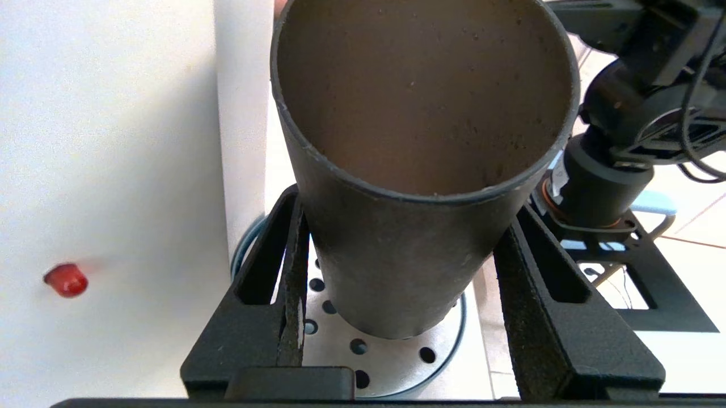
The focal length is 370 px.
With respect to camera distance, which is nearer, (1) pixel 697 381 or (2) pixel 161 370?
(2) pixel 161 370

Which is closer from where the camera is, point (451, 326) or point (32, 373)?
point (32, 373)

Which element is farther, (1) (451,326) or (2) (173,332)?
(1) (451,326)

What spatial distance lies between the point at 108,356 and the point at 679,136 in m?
0.379

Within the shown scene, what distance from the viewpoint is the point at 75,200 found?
0.070 metres

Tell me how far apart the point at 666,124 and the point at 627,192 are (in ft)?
0.250

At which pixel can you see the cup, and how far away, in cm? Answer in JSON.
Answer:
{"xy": [419, 170], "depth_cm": 14.5}

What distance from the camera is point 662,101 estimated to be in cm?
28.8

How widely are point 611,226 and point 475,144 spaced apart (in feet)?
1.164

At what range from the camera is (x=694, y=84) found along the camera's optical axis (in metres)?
0.263

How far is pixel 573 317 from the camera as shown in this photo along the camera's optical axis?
0.248 feet

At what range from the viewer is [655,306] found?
1.121ft

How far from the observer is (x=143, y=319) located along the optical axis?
0.104 metres

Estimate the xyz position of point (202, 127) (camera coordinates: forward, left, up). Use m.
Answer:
(0.089, 0.039, 0.020)

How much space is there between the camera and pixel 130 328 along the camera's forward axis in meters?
0.101

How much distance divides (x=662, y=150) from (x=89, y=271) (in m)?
0.411

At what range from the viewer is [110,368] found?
10.7cm

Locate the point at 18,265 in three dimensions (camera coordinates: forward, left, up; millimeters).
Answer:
(67, 64, -11)
